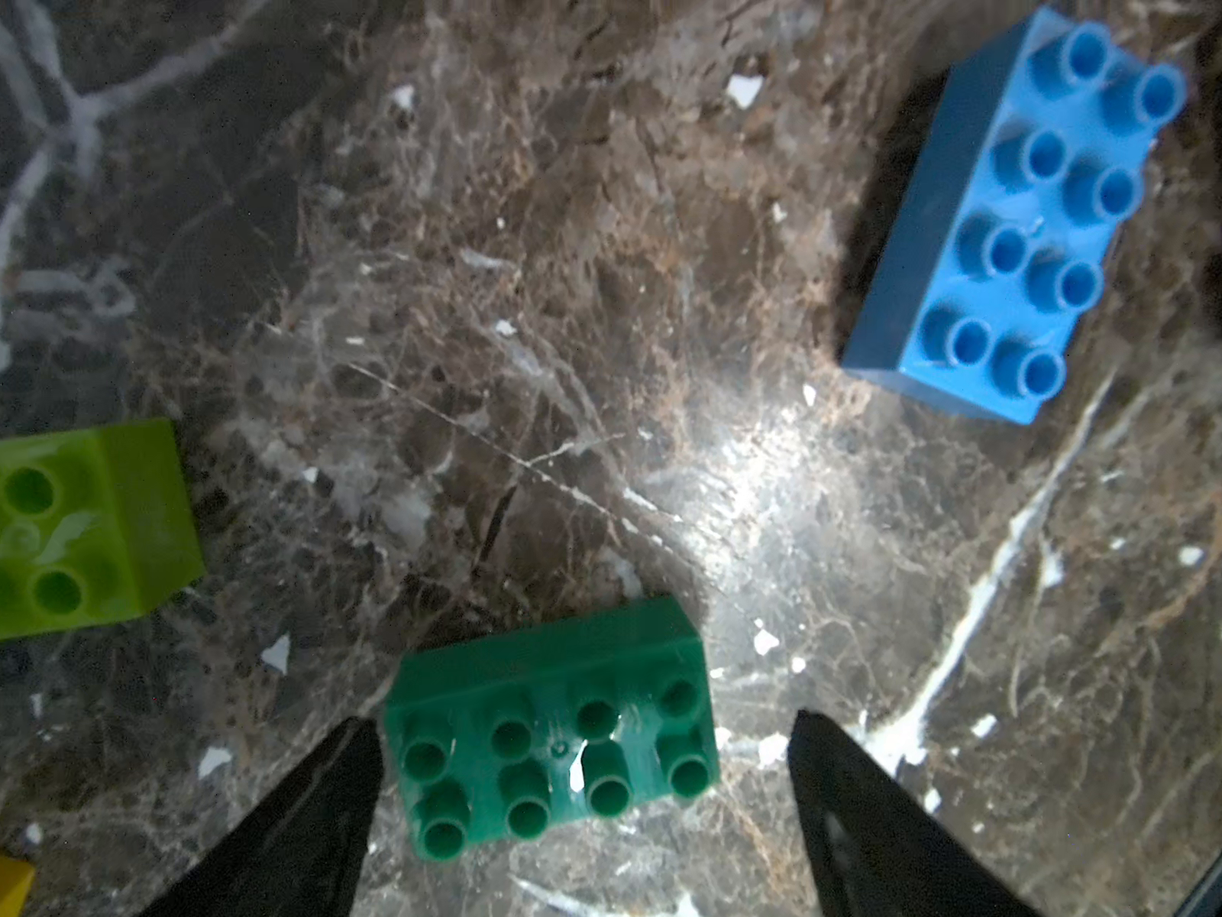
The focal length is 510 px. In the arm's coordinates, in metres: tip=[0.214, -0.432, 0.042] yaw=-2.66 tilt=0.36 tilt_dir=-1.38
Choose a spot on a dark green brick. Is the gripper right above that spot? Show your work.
Dark green brick: at (550, 742)
Where the gripper would land: (575, 719)
Offset right in the image ≈ -0.005 m
Offset up in the image ≈ -0.005 m
Image right, in the arm's axes = (cos(yaw), sin(yaw)) = (cos(-2.66), sin(-2.66)) = (-0.886, -0.463)
Image up, in the arm's axes = (-sin(yaw), cos(yaw)) = (0.463, -0.886)
Move = offset right * image right + offset up * image up = -0.005 * (-0.886, -0.463) + (-0.005) * (0.463, -0.886) = (0.002, 0.007) m
Target = tip + move = (0.214, -0.432) + (0.002, 0.007) = (0.216, -0.425) m
Distance to move = sqrt(0.002^2 + 0.007^2) = 0.007 m
Lined up (within 0.02 m)? 0.007 < 0.02, so yes
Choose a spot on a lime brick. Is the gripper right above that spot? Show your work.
Lime brick: at (43, 531)
Where the gripper would land: (575, 719)
Offset right in the image ≈ -0.088 m
Offset up in the image ≈ 0.038 m
Image right, in the arm's axes = (cos(yaw), sin(yaw)) = (cos(-2.66), sin(-2.66)) = (-0.886, -0.463)
Image up, in the arm's axes = (-sin(yaw), cos(yaw)) = (0.463, -0.886)
Move = offset right * image right + offset up * image up = -0.088 * (-0.886, -0.463) + 0.038 * (0.463, -0.886) = (0.096, 0.007) m
Target = tip + move = (0.214, -0.432) + (0.096, 0.007) = (0.310, -0.425) m
Distance to move = sqrt(0.096^2 + 0.007^2) = 0.096 m
Lined up (within 0.02 m)? 0.096 >= 0.02, so no
